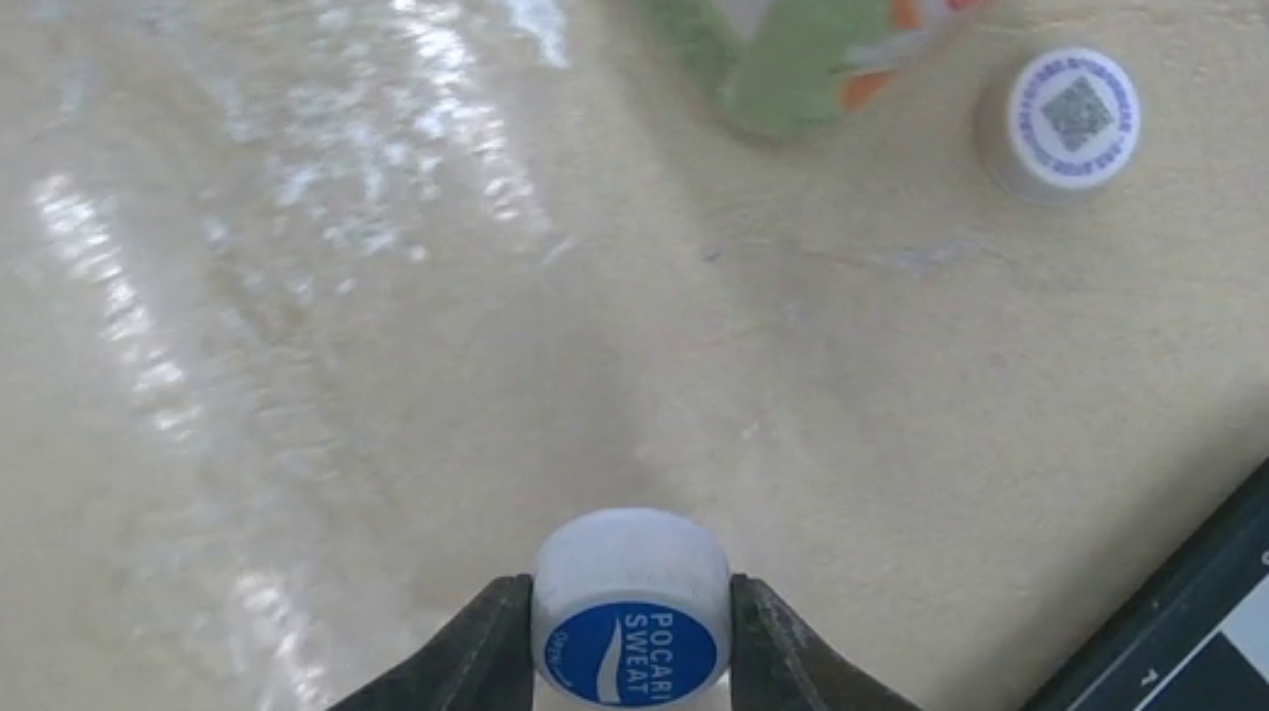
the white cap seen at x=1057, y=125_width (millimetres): 32
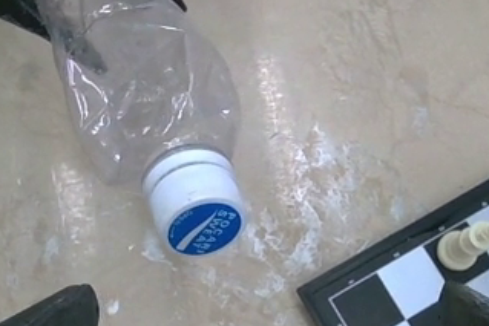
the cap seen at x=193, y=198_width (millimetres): 28
